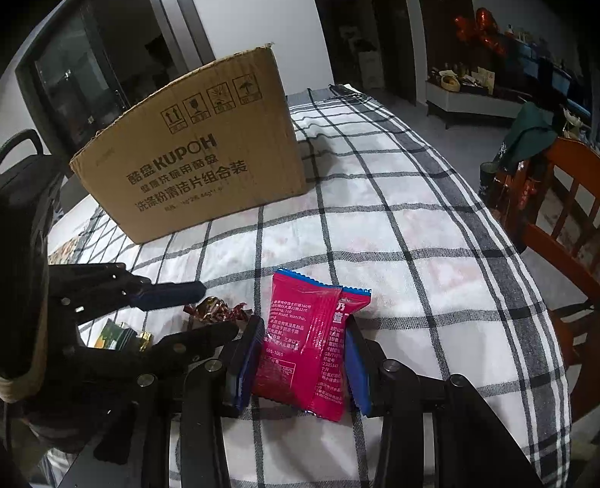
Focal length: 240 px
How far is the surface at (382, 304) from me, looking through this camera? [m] 0.148 m
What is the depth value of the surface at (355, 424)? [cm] 10.3 cm
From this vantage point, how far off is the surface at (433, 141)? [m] 1.574 m
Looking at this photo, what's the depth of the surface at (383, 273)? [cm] 16.3 cm
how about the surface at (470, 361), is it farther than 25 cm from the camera no
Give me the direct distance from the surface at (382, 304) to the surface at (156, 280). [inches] 8.7 in
